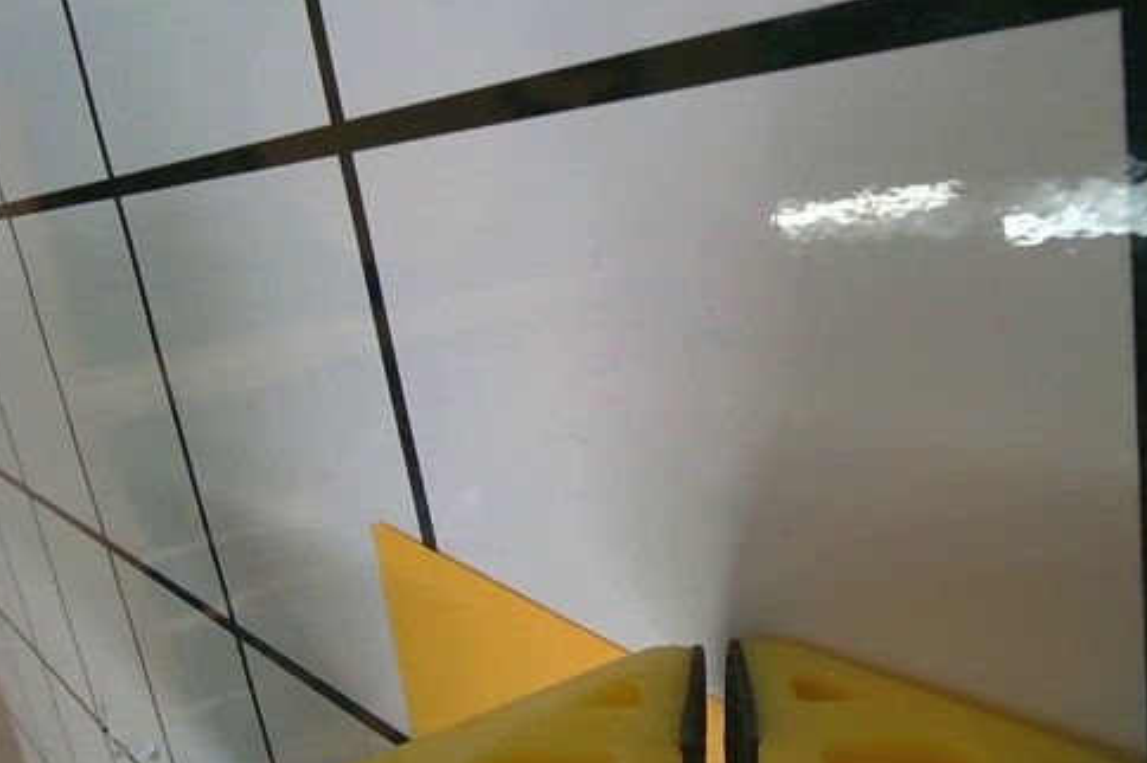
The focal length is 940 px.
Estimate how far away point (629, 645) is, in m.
0.107
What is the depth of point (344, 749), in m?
0.181
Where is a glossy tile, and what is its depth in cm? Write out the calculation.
Position in the image: (271, 356)
Endpoints: (231, 178), (344, 690)
Apparent size = sqrt((344 - 231)^2 + (690 - 178)^2) = 524 px
Real size: about 9.4 cm
Distance = focal length * real size / apparent size = 940 * 9.4 / 524 = 16.9 cm
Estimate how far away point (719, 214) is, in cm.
8.1
